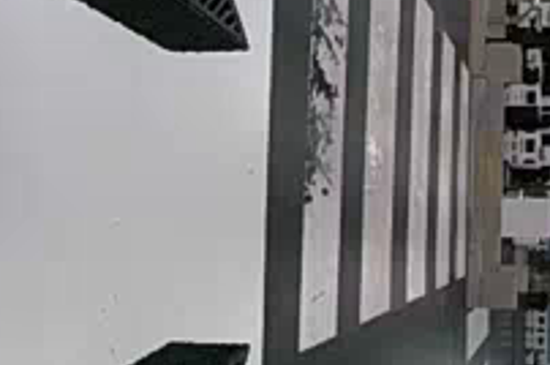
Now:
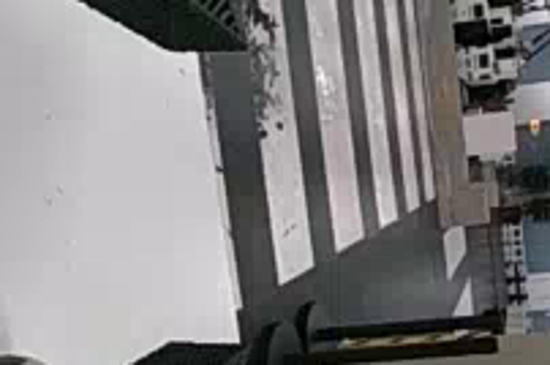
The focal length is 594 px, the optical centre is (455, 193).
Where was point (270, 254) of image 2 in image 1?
[296, 319]
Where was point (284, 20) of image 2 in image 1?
[345, 91]
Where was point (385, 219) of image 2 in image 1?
[412, 294]
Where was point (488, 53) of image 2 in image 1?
[535, 138]
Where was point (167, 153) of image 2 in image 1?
[223, 255]
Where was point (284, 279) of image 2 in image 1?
[305, 346]
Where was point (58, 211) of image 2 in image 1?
[110, 318]
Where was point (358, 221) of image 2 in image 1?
[385, 294]
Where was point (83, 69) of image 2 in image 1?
[160, 173]
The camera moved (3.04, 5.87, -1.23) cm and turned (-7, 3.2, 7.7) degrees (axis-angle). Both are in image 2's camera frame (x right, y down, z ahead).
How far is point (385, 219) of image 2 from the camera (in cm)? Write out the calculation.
Same point in image 1: (412, 294)
Lens distortion: small
With the camera's turn undone = (412, 294) rotated by (7, -3.2, -7.7) degrees = (388, 228)
Disparity in y = 228 - 219 = 9 px, too small to triangulate
Estimated depth ≈ 428.8 cm
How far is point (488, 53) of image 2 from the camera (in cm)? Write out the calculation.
Same point in image 1: (535, 138)
Lens distortion: small
With the camera's turn undone = (535, 138) rotated by (7, -3.2, -7.7) degrees = (490, 56)
Disparity in y = 56 - 53 = 3 px, too small to triangulate
Estimated depth ≈ 923.1 cm
